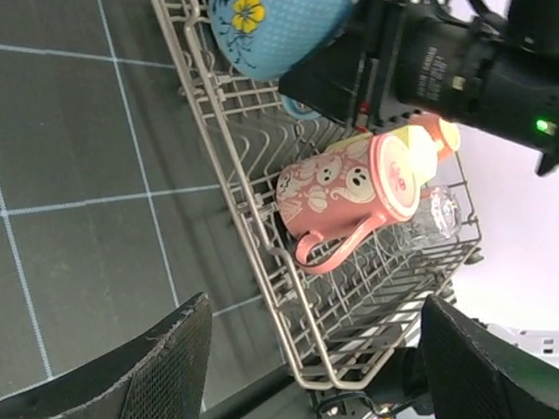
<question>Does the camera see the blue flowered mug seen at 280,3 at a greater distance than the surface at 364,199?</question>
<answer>no</answer>
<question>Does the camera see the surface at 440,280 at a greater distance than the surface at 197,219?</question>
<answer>yes</answer>
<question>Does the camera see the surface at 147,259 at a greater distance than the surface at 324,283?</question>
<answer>no</answer>
